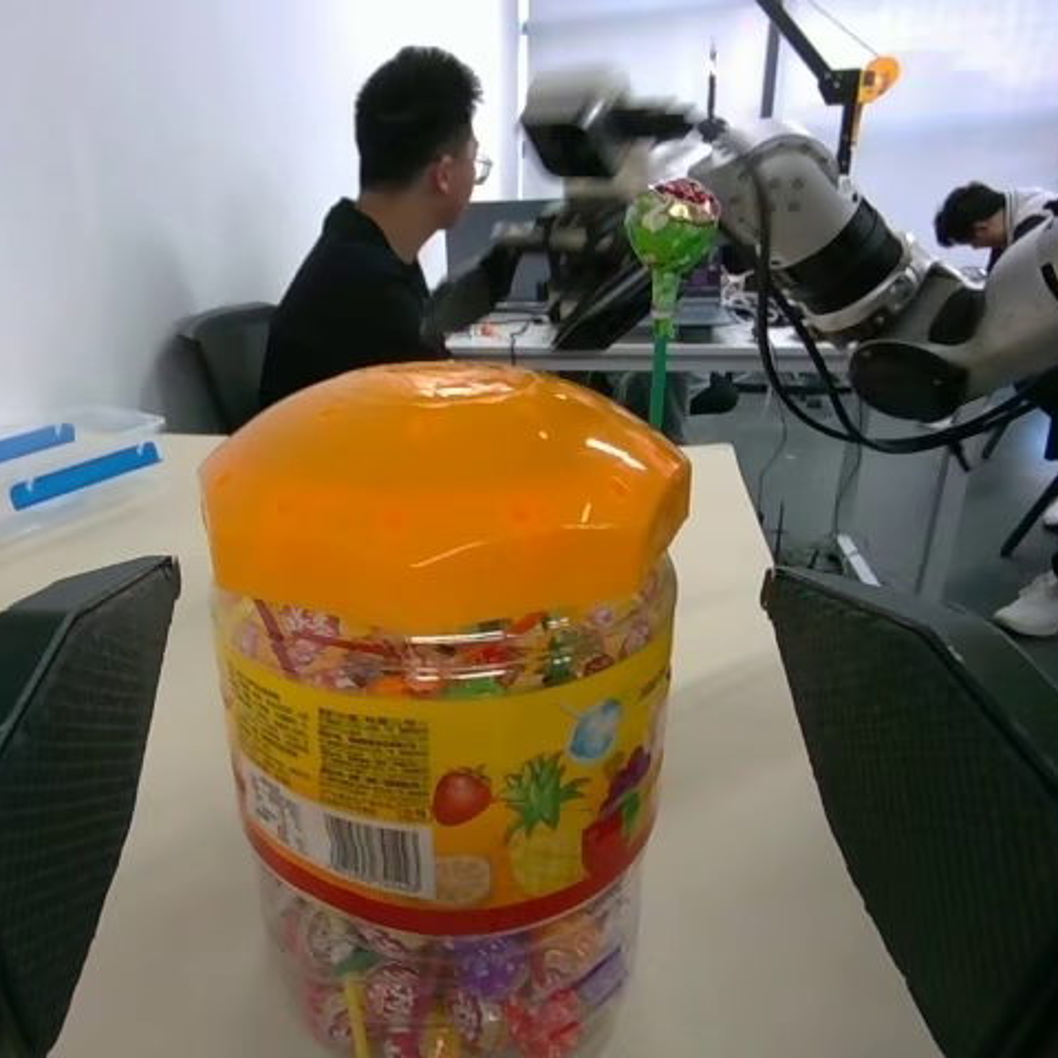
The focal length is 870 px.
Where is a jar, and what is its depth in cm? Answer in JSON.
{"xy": [441, 538], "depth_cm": 18.4}
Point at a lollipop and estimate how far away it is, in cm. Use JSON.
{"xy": [671, 221], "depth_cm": 22.5}
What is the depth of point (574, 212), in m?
0.407
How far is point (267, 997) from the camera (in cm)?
27.5
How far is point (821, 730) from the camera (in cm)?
8.8
